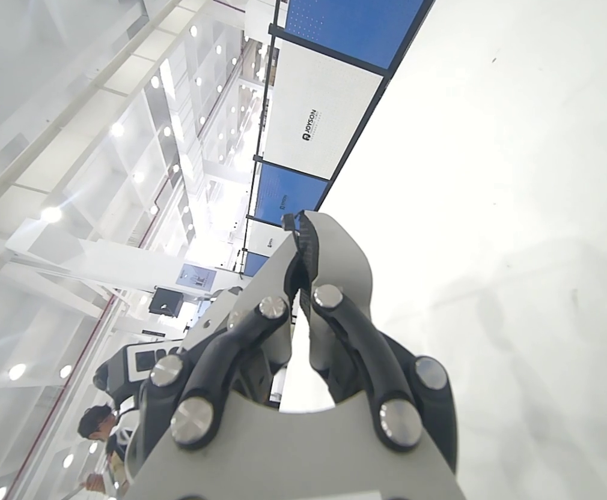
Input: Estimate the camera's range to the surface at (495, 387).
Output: 0.13 m
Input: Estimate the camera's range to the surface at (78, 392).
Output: 6.39 m
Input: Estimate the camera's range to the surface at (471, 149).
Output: 0.19 m
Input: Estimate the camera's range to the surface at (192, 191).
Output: 7.15 m
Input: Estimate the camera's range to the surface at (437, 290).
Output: 0.19 m
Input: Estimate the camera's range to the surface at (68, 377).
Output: 6.46 m
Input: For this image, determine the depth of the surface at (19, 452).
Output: 5.73 m
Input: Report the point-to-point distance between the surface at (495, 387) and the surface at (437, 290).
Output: 0.07 m
